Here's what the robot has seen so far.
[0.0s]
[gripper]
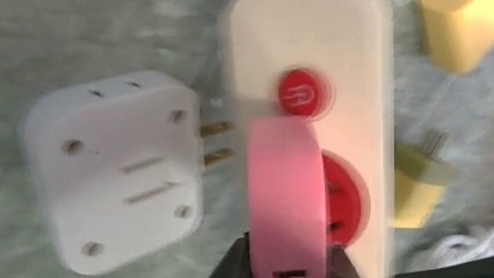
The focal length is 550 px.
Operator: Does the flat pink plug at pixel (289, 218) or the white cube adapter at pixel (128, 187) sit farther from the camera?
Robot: the white cube adapter
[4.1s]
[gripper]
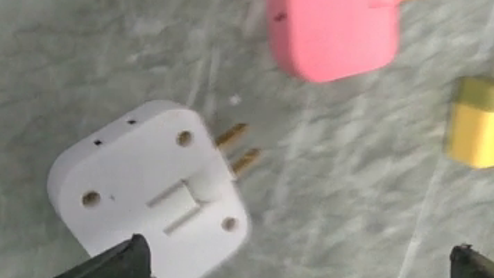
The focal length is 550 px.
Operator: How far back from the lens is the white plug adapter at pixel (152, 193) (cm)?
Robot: 18.3 cm
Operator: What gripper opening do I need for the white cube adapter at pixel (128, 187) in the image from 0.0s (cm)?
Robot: 5.7 cm
